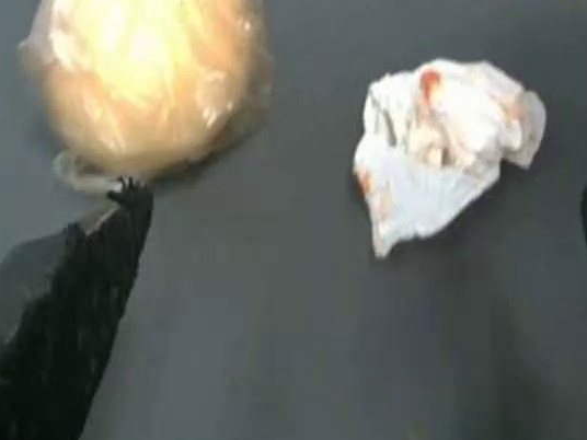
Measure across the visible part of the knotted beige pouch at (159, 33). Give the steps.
Real span ~ 8.2 cm
Endpoints: (35, 16), (268, 49)
Span in the image = sqrt((268 - 35)**2 + (49 - 16)**2) = 235 px
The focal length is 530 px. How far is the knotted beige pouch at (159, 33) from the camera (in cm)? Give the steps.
Depth = focal length * real span / span in the image = 530 * 8.2 / 235 = 18.5 cm
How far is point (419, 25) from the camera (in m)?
0.267
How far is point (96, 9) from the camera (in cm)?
17.6
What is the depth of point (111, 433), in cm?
14.6
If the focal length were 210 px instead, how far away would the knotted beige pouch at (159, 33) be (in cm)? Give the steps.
Depth = focal length * real span / span in the image = 210 * 8.2 / 235 = 7.3 cm
